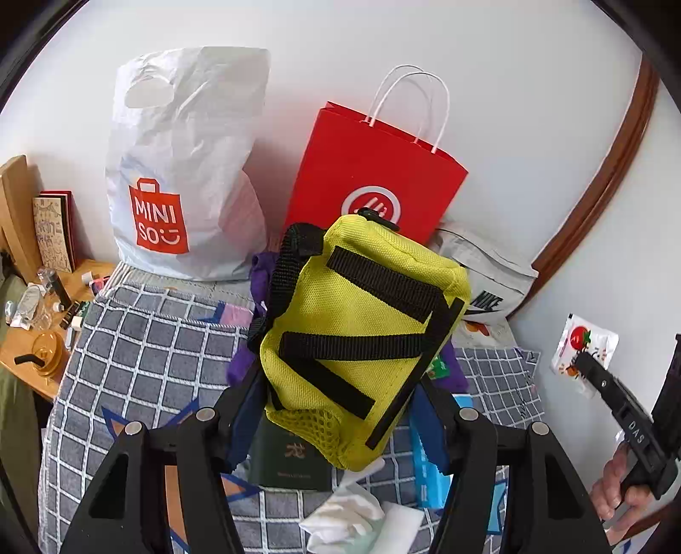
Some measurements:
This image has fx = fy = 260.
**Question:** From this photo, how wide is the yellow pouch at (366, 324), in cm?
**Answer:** 6.7

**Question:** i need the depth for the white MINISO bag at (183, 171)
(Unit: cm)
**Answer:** 20.6

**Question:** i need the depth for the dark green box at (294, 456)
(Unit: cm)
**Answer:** 20.8

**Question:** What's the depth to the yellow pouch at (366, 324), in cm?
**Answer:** 9.6

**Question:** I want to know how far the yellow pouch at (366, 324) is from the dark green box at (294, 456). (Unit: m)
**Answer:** 0.184

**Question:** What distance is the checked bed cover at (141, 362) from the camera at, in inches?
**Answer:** 9.9

